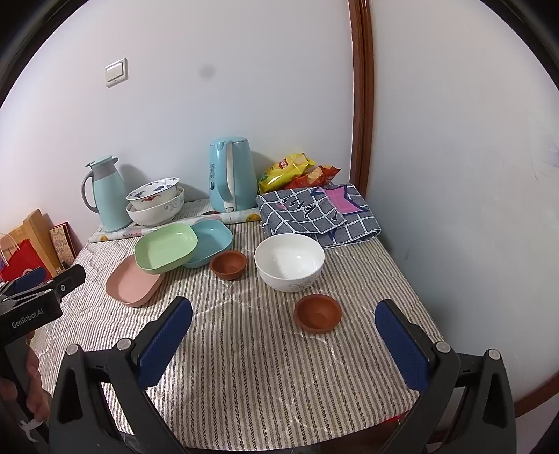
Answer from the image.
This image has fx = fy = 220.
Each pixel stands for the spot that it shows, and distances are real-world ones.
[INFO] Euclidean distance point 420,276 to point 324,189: 352 mm.
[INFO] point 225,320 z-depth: 331 mm.
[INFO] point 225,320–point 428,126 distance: 578 mm.
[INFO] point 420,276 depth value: 484 mm.
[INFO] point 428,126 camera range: 359 mm.
